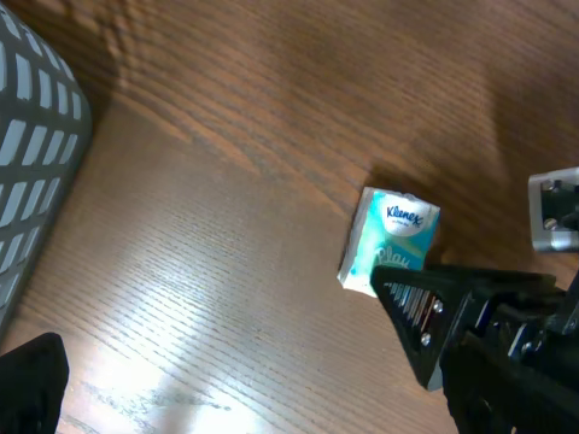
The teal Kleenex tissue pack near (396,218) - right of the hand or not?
yes

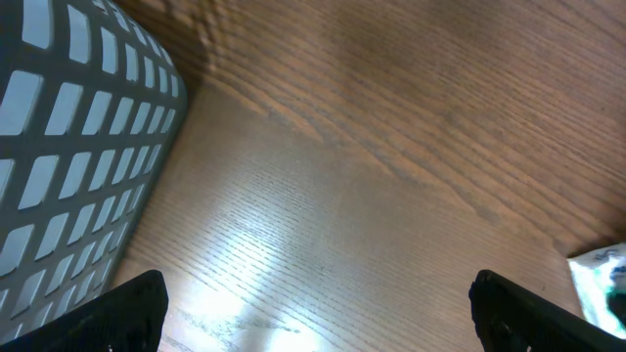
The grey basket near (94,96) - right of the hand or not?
no

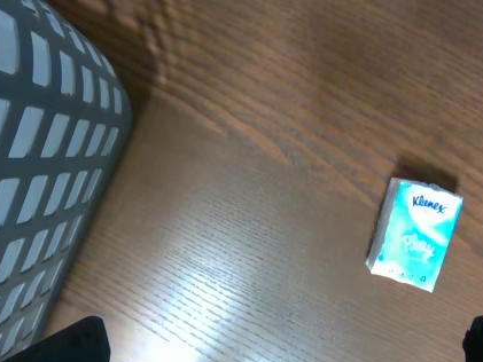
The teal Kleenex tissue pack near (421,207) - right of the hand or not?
yes

